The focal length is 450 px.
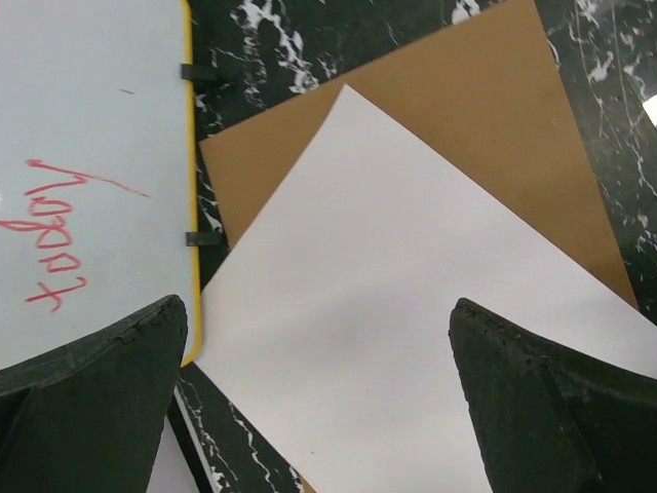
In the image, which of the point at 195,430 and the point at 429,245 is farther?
the point at 195,430

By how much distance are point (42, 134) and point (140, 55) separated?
4.16 inches

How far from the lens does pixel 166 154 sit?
39.5 centimetres

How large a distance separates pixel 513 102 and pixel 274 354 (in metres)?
0.292

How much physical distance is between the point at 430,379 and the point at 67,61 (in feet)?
1.275

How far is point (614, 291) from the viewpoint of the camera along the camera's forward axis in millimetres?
318

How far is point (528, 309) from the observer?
0.338m

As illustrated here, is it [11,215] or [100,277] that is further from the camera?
[100,277]

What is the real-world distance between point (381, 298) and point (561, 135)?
18.4 centimetres

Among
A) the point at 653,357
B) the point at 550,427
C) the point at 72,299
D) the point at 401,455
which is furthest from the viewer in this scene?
the point at 401,455

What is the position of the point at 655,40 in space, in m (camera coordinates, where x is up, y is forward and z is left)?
(0.141, 0.305, -0.225)

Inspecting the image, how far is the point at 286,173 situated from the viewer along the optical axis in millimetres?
398

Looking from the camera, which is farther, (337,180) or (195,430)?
(195,430)

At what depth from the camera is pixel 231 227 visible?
0.419 meters

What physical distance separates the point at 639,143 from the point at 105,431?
361 mm

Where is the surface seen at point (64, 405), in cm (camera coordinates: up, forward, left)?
(-2.9, 7.8, 4.8)

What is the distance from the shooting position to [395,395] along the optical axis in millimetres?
375

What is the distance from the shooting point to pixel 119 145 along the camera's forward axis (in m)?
0.372

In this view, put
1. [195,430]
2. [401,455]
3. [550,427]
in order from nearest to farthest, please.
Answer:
1. [550,427]
2. [401,455]
3. [195,430]

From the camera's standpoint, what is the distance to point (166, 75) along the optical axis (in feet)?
1.293

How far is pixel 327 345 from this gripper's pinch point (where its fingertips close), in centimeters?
25.4

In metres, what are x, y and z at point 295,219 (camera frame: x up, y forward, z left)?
(0.024, 0.398, 0.030)

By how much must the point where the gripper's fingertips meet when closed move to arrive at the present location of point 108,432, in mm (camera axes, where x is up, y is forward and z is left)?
(-21, -55, 44)

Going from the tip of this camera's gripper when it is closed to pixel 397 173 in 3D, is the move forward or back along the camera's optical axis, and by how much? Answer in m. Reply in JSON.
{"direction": "forward", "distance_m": 0.216}

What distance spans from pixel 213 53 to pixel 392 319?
0.299 metres

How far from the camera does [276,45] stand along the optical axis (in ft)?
1.311

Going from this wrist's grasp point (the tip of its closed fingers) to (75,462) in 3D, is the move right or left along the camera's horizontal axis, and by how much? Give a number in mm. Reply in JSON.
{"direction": "left", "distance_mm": 44}
